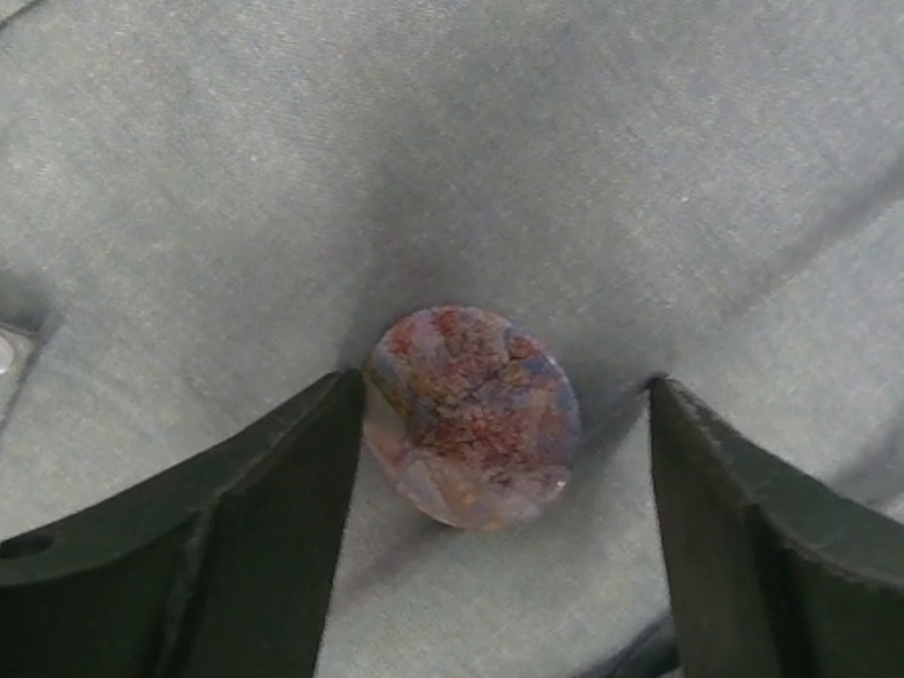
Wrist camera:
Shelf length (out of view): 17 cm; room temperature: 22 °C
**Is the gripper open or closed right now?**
Open

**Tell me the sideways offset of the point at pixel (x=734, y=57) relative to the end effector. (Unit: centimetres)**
4.2 centimetres right

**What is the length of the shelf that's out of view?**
The shelf is 17 cm long.

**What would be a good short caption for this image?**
Mottled disc near dark gripper fingers

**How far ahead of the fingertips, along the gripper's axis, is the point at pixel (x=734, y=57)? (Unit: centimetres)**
4.0 centimetres

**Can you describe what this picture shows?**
A round, mottled reddish and bluish-grey object sits on a grey, fabric-like surface, with two dark gripper fingers reaching in from the bottom of the view.

